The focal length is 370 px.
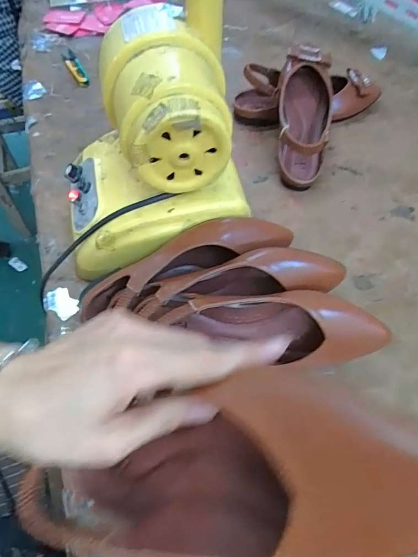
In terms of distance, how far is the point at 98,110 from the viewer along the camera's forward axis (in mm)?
587

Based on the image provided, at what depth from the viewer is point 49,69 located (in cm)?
66.6

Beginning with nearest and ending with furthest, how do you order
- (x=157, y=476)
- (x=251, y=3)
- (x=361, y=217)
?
(x=157, y=476), (x=361, y=217), (x=251, y=3)

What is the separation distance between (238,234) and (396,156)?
1.077 ft

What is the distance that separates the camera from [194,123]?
0.991 feet

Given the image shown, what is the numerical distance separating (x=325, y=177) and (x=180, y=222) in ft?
0.840

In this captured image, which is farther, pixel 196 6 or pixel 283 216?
pixel 283 216

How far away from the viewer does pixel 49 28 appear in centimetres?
72.0

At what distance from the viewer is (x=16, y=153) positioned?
5.386 ft

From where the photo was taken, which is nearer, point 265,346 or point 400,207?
point 265,346

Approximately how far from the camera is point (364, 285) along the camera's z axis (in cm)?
43.3

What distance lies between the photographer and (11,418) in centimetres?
18.6

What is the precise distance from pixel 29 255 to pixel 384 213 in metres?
1.235

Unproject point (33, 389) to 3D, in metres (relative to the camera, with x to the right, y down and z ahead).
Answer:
(-0.089, 0.056, 0.187)

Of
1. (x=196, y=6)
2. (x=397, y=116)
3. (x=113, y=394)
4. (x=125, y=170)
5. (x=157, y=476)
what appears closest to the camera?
(x=113, y=394)

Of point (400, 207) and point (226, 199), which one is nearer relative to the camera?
point (226, 199)

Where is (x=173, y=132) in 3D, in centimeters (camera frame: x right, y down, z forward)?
(-3.0, -12.5, 31.5)

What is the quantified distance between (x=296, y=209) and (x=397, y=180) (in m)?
0.163

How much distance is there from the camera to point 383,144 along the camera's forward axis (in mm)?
569

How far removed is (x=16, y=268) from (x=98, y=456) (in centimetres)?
126.5

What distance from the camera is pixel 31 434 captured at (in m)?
0.184

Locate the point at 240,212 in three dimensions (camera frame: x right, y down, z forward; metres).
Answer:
(0.034, -0.072, 0.402)

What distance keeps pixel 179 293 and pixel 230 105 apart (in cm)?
37.9
